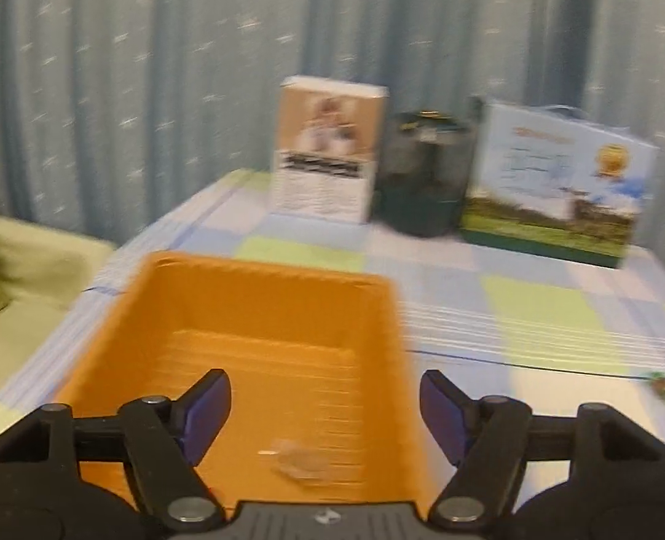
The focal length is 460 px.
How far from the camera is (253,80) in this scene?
0.776m

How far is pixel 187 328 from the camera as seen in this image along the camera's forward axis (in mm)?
389

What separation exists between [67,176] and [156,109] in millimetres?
314

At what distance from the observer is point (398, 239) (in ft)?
2.011

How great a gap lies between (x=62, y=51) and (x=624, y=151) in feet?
3.580

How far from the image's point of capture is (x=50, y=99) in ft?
2.782

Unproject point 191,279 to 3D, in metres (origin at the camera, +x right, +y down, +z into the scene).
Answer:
(-0.119, 0.008, 0.377)

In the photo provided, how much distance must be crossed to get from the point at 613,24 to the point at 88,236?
1220mm

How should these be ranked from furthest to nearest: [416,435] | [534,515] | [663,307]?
1. [663,307]
2. [416,435]
3. [534,515]

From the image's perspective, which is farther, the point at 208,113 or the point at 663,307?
the point at 208,113

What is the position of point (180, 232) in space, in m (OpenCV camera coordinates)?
(-0.191, -0.047, 0.554)

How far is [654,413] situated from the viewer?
0.346 metres

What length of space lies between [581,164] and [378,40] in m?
0.404

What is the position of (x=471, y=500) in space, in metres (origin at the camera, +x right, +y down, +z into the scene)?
(0.021, 0.035, 0.062)

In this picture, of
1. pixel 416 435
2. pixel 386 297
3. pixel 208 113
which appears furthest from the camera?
pixel 208 113

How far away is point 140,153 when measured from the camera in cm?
86.5

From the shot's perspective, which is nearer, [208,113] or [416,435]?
[416,435]

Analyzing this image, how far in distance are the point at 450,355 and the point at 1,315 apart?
3.087 ft

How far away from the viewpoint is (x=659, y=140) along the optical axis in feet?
2.232

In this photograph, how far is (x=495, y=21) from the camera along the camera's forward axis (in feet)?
2.011

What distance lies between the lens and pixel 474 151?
0.578 meters

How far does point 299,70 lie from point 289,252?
39.0cm

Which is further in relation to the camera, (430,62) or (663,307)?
(430,62)
